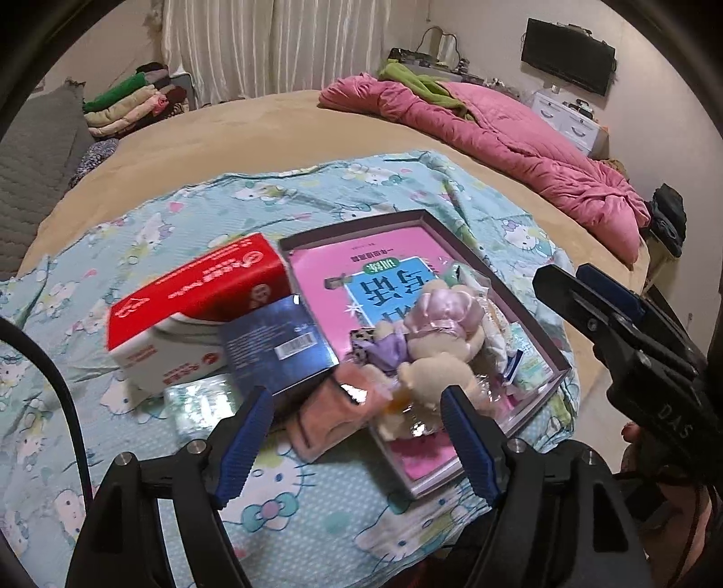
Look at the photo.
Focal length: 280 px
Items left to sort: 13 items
[request] Is the tray at (x=533, y=325) nearer the camera than the point at (x=434, y=343), or is it the reverse?
[reply] the point at (x=434, y=343)
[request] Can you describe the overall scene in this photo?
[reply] The camera looks down at a bed covered with a light blue cartoon-patterned sheet, where several boxes lie beside an open box with soft toys in it. Black gripper parts with blue pads frame the near edge of the view. Behind the bed are pale curtains, a pile of folded fabrics, a bunched pink quilt and a black screen on the wall.
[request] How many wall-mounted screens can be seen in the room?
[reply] Just one
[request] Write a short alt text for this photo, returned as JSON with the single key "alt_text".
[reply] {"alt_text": "A robot gripper's view of a bed with a patterned blue sheet, holding boxes and an open box of plush toys"}
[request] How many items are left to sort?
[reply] There are 13 items left to sort.
